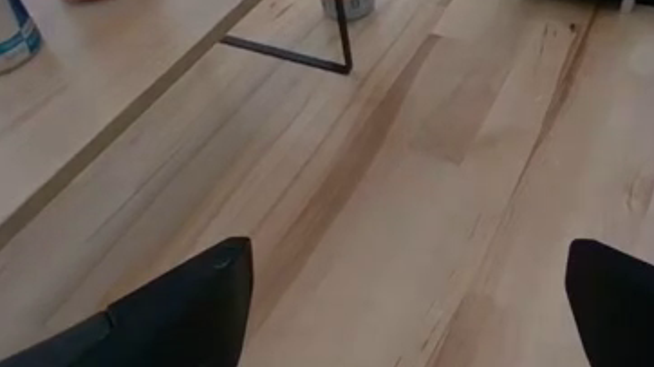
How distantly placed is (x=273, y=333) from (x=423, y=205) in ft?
0.475

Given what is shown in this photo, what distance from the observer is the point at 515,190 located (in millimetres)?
436

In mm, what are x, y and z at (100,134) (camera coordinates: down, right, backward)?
(-27, -122, -322)

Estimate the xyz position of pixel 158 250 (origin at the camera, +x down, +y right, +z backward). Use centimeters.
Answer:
(5.0, -12.7, -45.1)

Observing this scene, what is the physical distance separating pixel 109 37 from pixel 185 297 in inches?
13.50

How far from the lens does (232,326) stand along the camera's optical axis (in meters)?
0.096

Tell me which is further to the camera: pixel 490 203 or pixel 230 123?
pixel 230 123

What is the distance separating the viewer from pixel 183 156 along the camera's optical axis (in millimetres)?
514

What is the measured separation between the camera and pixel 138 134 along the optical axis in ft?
1.784

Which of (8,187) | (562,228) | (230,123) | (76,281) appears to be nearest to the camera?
(8,187)

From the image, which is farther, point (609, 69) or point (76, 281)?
point (609, 69)

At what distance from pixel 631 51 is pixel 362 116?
10.17 inches

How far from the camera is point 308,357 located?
1.234 ft

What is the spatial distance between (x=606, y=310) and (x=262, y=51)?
0.542 metres

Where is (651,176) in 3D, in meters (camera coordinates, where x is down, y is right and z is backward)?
(-0.005, 0.246, -0.426)

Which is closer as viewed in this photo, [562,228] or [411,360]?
[411,360]

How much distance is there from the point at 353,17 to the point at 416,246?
29.0 cm

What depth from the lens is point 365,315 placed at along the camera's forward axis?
38.9cm

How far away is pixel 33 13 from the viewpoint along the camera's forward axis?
1.358 feet

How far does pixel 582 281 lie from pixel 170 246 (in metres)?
0.388

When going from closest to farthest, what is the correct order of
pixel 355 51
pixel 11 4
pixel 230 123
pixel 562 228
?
1. pixel 11 4
2. pixel 562 228
3. pixel 230 123
4. pixel 355 51

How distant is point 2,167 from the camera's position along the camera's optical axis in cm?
31.3

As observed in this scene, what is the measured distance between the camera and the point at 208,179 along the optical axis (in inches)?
19.32
